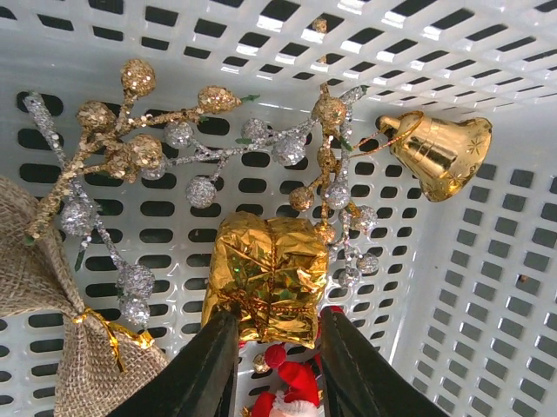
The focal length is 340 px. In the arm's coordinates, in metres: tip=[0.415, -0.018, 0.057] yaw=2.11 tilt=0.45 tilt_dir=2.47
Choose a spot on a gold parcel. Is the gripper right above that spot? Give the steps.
Gold parcel: pixel (268, 270)
Where the gripper would land: (280, 326)
Gap right in the picture ≈ -0.001 m
Gap up in the picture ≈ 0.014 m
Picture right, in the arm's axes = (cos(yaw), sin(yaw)) = (cos(2.11), sin(2.11)) = (-0.513, 0.858)
Picture up, in the arm's axes = (-sin(yaw), cos(yaw)) = (-0.858, -0.513)
Move = gap right × picture right + gap up × picture up = -0.001 × (-0.513, 0.858) + 0.014 × (-0.858, -0.513) = (-0.011, -0.008) m
Goal = tip + move = (0.415, -0.018) + (-0.011, -0.008) = (0.404, -0.026) m
Length of the move = √((-0.011)² + (-0.008)²) = 0.014 m
Lined up (within 0.02 m)? 0.014 < 0.02, so yes
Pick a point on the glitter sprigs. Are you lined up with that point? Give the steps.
Glitter sprigs: pixel (137, 79)
Where the gripper would land: (280, 326)
Gap right in the picture ≈ -0.029 m
Gap up in the picture ≈ 0.066 m
Picture right, in the arm's axes = (cos(yaw), sin(yaw)) = (cos(2.11), sin(2.11)) = (-0.513, 0.858)
Picture up, in the arm's axes = (-sin(yaw), cos(yaw)) = (-0.858, -0.513)
Move = gap right × picture right + gap up × picture up = -0.029 × (-0.513, 0.858) + 0.066 × (-0.858, -0.513) = (-0.042, -0.059) m
Goal = tip + move = (0.415, -0.018) + (-0.042, -0.059) = (0.373, -0.077) m
Length of the move = √((-0.042)² + (-0.059)²) = 0.072 m
Lined up (within 0.02 m)? 0.072 ≥ 0.02, so no
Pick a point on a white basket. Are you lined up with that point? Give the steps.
White basket: pixel (487, 278)
Where the gripper would land: (280, 326)
Gap right in the picture ≈ 0.104 m
Gap up in the picture ≈ -0.013 m (measured parallel to the ground, though from here the point appears above the landing spot)
Picture right, in the arm's axes = (cos(yaw), sin(yaw)) = (cos(2.11), sin(2.11)) = (-0.513, 0.858)
Picture up, in the arm's axes = (-sin(yaw), cos(yaw)) = (-0.858, -0.513)
Move = gap right × picture right + gap up × picture up = 0.104 × (-0.513, 0.858) + (-0.013) × (-0.858, -0.513) = (-0.042, 0.096) m
Goal = tip + move = (0.415, -0.018) + (-0.042, 0.096) = (0.373, 0.078) m
Length of the move = √((-0.042)² + 0.096²) = 0.105 m
Lined up (within 0.02 m)? 0.105 ≥ 0.02, so no
